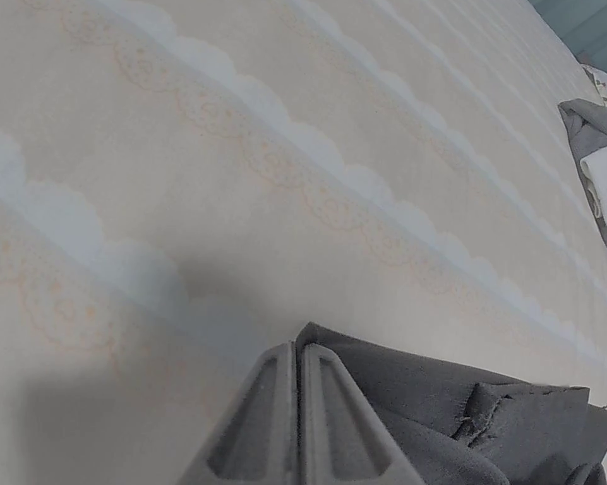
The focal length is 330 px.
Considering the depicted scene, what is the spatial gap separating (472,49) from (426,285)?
0.26m

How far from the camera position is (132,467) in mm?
73

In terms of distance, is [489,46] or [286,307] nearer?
[286,307]

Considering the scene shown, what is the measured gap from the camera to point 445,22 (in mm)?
245

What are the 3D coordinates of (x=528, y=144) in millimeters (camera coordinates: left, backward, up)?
(-208, -256, 82)

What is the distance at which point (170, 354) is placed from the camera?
0.09m

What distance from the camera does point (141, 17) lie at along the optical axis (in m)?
0.10

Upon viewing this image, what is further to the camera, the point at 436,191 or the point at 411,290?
the point at 436,191

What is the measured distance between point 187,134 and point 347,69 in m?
0.10

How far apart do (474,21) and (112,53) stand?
0.39 metres

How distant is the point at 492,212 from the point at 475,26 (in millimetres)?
259

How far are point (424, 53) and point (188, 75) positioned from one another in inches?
6.91

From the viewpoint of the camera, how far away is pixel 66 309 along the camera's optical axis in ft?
0.24

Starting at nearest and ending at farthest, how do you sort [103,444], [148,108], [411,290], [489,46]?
1. [103,444]
2. [148,108]
3. [411,290]
4. [489,46]

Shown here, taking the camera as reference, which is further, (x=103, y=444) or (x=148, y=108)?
(x=148, y=108)

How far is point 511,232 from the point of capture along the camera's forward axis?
0.633 feet

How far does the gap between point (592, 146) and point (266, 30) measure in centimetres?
44.6

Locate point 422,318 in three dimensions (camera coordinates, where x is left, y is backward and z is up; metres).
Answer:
(-0.050, -0.136, -0.033)

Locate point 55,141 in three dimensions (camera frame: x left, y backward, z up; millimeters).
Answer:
(75, -79, 27)

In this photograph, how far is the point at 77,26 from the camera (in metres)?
0.09

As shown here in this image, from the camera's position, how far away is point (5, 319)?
65mm

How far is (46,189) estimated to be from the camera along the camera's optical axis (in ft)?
0.25

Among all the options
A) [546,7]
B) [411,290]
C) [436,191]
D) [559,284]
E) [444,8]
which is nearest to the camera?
[411,290]
